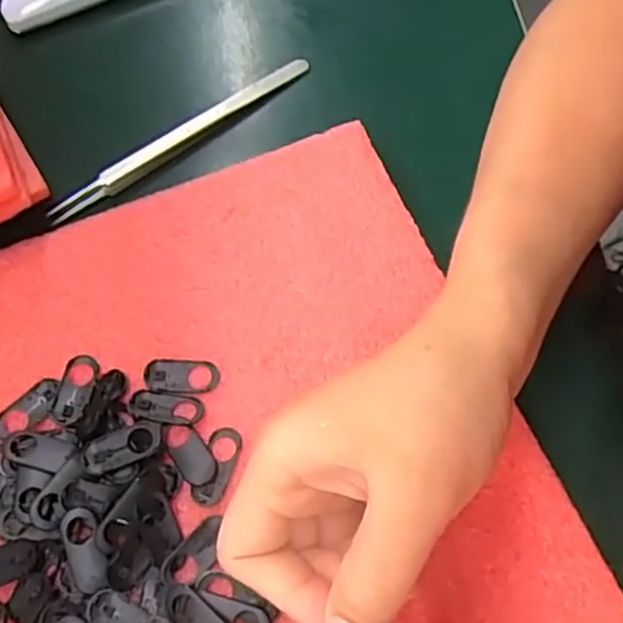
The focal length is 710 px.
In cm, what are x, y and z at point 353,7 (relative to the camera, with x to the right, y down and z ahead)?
(2.3, -16.7, 39.2)

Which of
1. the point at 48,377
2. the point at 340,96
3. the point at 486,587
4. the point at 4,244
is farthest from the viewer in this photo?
the point at 340,96

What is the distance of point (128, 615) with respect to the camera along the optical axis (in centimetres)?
26.0

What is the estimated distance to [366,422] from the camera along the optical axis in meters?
0.211

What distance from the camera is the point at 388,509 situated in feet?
0.644

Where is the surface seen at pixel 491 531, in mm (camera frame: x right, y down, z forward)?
(67, 82, 267)

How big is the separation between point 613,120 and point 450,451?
0.159 m

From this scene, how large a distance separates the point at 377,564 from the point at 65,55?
1.222 feet

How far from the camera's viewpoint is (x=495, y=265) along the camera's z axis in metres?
0.239

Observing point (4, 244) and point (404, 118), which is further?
point (404, 118)

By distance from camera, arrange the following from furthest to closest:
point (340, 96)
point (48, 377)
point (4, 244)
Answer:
point (340, 96)
point (4, 244)
point (48, 377)

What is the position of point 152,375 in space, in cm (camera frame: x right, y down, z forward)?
(-6.8, 2.7, 30.1)

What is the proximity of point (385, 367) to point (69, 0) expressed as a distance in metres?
0.305

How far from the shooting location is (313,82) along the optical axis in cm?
38.2

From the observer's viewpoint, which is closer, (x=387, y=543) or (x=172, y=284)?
(x=387, y=543)

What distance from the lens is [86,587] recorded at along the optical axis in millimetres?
261

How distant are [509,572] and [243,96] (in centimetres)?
25.9

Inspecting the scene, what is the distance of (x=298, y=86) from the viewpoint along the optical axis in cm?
37.7

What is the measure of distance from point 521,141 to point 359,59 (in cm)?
14.1

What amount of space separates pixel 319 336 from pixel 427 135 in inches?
5.42

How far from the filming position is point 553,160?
271 millimetres

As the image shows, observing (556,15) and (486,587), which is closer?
(486,587)

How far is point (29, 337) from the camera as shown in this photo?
1.027 feet
